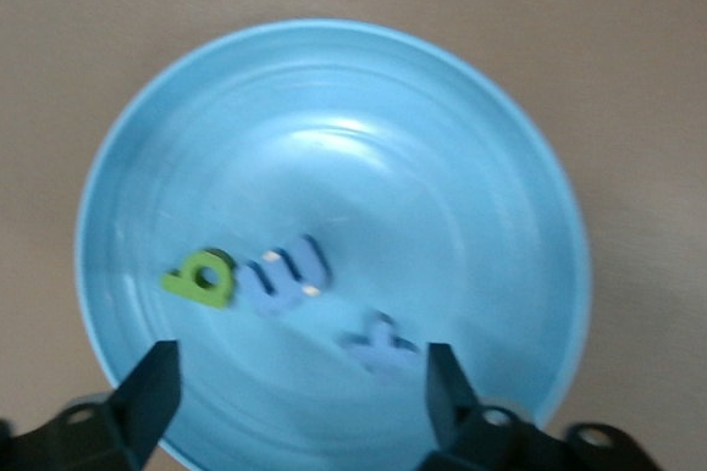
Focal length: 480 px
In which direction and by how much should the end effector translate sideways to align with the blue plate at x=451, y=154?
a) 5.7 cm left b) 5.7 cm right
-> b
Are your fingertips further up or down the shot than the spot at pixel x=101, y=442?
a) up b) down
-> a
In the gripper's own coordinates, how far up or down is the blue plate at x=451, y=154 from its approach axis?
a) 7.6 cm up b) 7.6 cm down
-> a
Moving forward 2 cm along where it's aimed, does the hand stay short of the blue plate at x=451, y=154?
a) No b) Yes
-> b
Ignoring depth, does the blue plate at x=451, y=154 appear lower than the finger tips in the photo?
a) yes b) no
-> b
